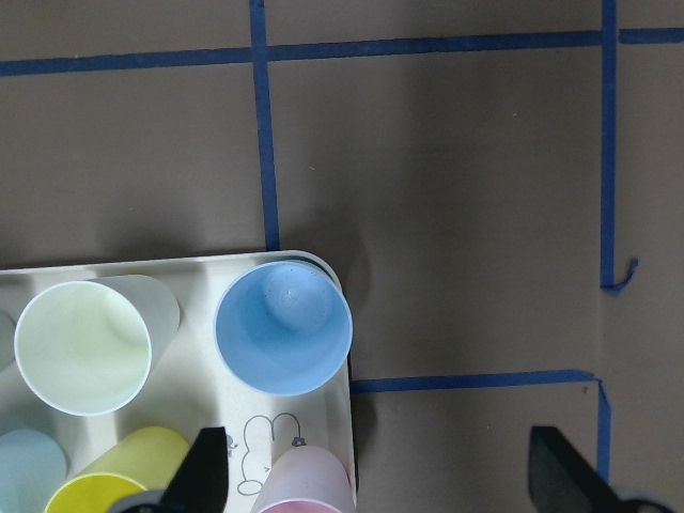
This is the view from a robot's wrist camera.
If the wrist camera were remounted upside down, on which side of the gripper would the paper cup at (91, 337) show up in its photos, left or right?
Right.

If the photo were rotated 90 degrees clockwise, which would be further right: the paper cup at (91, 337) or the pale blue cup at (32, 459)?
The paper cup.

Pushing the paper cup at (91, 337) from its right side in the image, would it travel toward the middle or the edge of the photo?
The edge.

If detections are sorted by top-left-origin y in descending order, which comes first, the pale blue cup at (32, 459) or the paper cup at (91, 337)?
The pale blue cup.

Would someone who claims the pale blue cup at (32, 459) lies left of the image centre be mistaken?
No.

